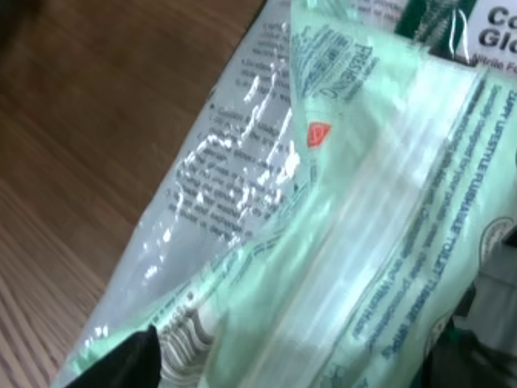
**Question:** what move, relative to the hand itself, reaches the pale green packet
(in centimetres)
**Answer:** Right 0.2 centimeters, then up 0.5 centimeters, then forward 0.2 centimeters.

